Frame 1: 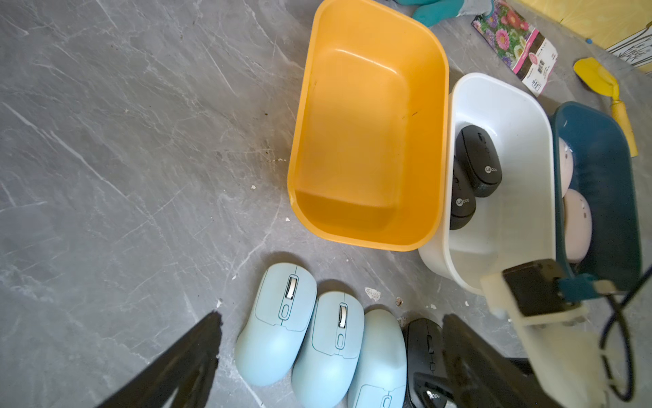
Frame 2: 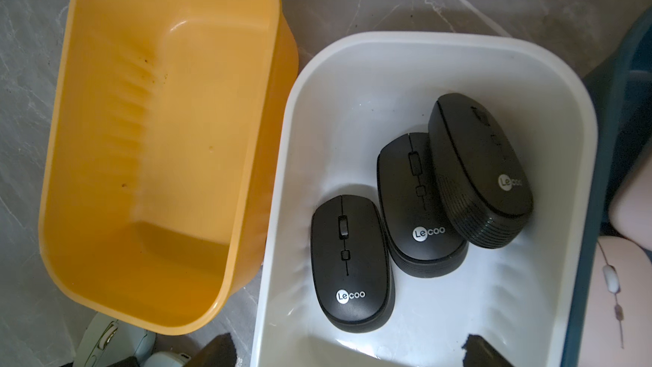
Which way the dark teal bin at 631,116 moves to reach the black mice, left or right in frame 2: left.
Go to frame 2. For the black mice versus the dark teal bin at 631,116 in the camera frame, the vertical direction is down.
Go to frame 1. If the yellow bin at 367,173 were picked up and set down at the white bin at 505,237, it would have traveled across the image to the right.
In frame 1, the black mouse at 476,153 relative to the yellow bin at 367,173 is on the right.
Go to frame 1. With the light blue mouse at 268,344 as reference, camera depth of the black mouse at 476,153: farther.
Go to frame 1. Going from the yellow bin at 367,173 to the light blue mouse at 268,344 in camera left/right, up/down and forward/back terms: 10.3 cm left, 15.0 cm down and 8.7 cm back.
